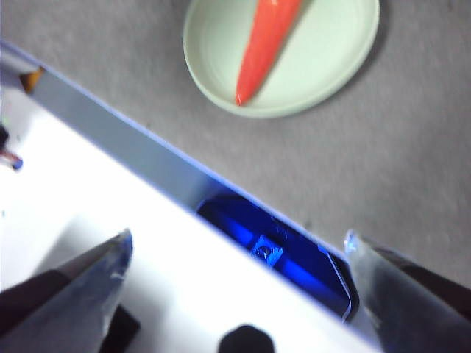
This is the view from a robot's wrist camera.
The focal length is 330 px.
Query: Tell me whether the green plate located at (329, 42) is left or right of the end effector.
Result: right
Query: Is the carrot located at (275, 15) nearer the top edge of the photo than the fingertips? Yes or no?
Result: Yes.
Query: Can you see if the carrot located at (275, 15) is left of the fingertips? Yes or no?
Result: No.
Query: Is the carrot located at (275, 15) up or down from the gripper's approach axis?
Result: up
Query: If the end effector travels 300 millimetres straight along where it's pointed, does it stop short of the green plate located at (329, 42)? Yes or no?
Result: No.
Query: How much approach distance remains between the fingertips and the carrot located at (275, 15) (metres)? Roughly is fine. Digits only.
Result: 0.26
